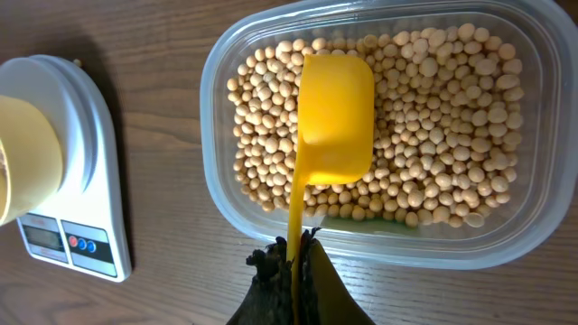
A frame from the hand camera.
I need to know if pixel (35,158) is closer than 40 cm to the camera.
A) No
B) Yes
B) Yes
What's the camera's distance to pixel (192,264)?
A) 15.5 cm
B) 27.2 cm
B) 27.2 cm
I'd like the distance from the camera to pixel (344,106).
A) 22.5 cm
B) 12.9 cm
B) 12.9 cm
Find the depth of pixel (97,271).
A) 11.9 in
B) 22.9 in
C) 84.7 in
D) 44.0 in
A) 11.9 in
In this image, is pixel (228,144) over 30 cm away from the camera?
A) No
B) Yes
A) No
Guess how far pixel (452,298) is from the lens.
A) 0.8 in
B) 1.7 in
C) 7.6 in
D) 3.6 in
C) 7.6 in
